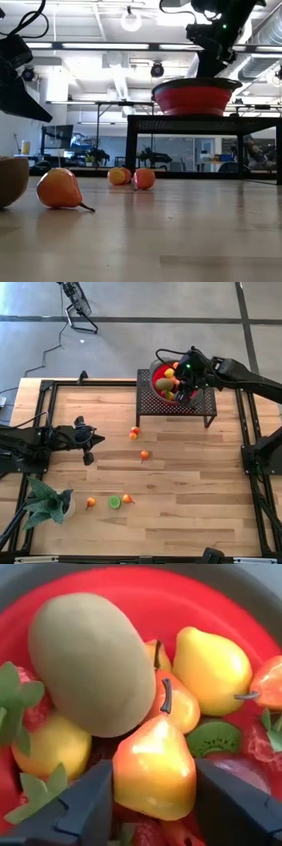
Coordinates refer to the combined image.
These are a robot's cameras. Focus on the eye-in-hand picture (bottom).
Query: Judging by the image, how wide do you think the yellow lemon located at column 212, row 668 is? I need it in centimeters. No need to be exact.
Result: About 4 centimeters.
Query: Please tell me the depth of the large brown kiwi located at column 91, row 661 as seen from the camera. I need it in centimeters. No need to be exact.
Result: About 12 centimeters.
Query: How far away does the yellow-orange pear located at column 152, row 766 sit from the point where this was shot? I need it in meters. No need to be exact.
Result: About 0.09 meters.
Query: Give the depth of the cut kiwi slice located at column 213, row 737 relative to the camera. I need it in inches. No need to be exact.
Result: About 6 inches.
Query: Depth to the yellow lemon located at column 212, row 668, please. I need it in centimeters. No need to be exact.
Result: About 15 centimeters.
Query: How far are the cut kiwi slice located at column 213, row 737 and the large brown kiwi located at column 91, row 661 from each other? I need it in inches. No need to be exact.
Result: About 3 inches.
